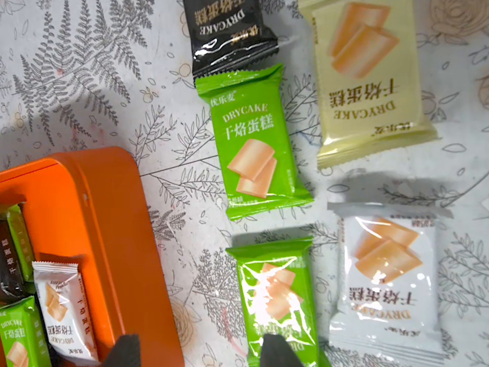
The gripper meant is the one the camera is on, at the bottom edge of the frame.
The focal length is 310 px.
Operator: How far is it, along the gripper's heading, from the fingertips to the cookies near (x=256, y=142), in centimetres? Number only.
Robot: 10.5
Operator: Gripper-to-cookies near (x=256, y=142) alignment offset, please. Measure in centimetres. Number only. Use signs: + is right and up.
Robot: [+3.1, +2.3]
